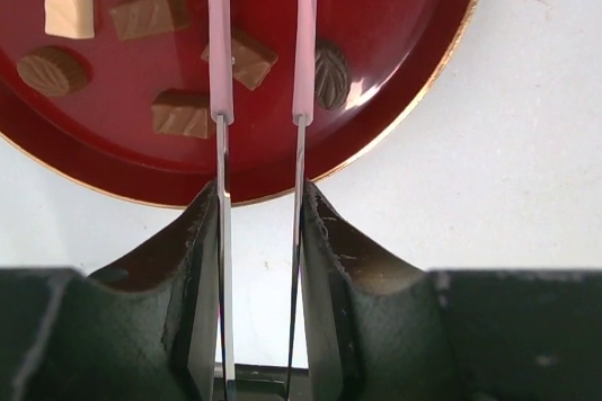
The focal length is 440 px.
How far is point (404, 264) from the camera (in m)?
0.080
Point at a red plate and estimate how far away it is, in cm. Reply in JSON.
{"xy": [397, 24], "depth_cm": 21.7}
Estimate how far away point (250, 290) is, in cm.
30.5
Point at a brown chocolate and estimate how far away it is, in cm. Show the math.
Pixel: (50, 70)
Edge pixels: (27, 84), (77, 59)
Apparent size = sqrt((77 - 27)^2 + (84 - 59)^2) = 56 px
Actual size ≈ 3.0 cm
Depth = focal length * actual size / apparent size = 440 * 3.0 / 56 = 23.6 cm
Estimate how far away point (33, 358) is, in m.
0.033
